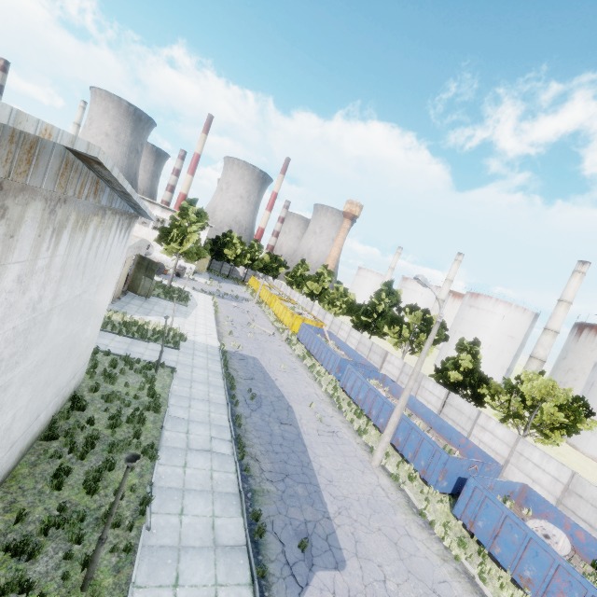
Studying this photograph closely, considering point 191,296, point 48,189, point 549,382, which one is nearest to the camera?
point 48,189

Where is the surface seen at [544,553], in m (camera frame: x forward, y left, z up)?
(11.17, -9.20, -9.55)

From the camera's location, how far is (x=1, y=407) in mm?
6375

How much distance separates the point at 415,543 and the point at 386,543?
1.52 metres

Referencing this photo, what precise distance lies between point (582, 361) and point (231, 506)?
311ft

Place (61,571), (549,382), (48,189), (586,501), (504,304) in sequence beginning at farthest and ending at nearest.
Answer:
(504,304)
(549,382)
(586,501)
(61,571)
(48,189)

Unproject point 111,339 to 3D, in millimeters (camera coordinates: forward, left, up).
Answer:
(18688, 11709, -2540)

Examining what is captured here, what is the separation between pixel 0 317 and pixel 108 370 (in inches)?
456

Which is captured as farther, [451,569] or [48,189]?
[451,569]

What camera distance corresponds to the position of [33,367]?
7285 millimetres

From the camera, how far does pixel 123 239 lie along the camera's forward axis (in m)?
11.5

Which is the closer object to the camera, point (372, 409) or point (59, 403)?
point (59, 403)

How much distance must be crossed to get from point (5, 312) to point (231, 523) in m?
8.73

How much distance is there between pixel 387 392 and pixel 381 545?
16.4 m

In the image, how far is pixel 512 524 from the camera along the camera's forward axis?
12305mm

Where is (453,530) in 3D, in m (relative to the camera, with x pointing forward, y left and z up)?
(13.59, -7.07, -10.56)

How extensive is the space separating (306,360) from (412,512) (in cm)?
1685

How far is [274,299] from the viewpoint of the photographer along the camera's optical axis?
177 ft

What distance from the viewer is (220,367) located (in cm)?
2084

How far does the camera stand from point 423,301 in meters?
75.5

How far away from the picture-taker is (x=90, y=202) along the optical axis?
7.13 m

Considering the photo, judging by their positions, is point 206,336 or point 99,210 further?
point 206,336

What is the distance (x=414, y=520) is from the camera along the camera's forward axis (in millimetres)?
13234
